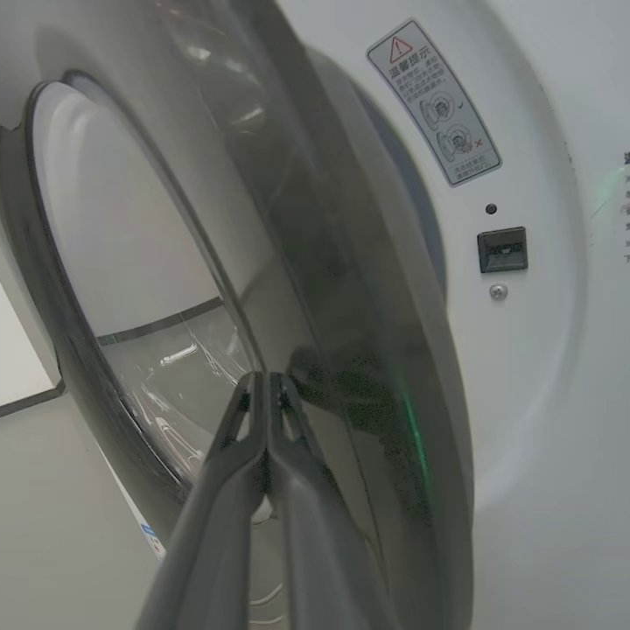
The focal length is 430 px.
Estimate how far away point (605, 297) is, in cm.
16.6
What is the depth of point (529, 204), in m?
0.178
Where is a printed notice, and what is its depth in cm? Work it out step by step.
Position in the image: (406, 59)
Edge pixels: (390, 34), (480, 173)
Apparent size = √((480 − 390)² + (173 − 34)²) = 166 px
Real size ≈ 7.3 cm
Depth = focal length × real size / apparent size = 430 × 7.3 / 166 = 18.9 cm
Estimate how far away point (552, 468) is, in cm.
20.7
